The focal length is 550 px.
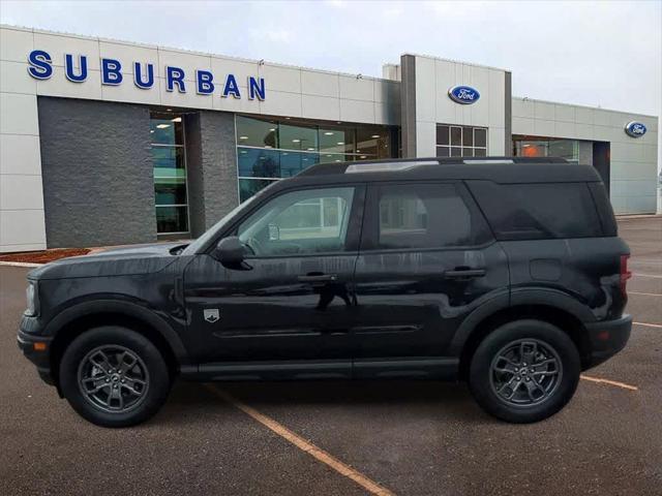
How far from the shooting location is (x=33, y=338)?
13.2ft

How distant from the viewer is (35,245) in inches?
760

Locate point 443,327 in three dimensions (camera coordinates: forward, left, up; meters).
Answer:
(3.99, -0.81, -0.57)

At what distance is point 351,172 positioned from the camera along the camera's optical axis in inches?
167

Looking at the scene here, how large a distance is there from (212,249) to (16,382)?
2.75 meters

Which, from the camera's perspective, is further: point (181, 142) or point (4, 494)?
point (181, 142)

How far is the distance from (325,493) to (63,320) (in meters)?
2.25

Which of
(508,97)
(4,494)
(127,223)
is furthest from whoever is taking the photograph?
(508,97)

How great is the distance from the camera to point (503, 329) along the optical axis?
13.2 feet

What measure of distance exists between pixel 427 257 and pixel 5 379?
4245 mm

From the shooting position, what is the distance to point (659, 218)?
3888 cm

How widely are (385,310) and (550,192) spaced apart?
1.53 meters

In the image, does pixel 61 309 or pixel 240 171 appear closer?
pixel 61 309

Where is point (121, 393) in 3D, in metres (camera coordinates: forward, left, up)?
(4.12, 1.57, -1.09)

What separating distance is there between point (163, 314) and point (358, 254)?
4.83 ft

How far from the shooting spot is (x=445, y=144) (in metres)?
27.9

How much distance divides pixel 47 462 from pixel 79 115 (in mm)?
18938

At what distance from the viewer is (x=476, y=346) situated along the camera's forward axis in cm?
414

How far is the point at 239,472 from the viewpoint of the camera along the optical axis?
3393 mm

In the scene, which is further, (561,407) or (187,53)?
(187,53)

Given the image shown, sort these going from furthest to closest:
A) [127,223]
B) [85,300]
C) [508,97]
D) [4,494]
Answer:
[508,97], [127,223], [85,300], [4,494]

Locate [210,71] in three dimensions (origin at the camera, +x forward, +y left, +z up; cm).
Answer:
(2222, 486, 711)

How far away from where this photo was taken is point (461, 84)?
2794 cm
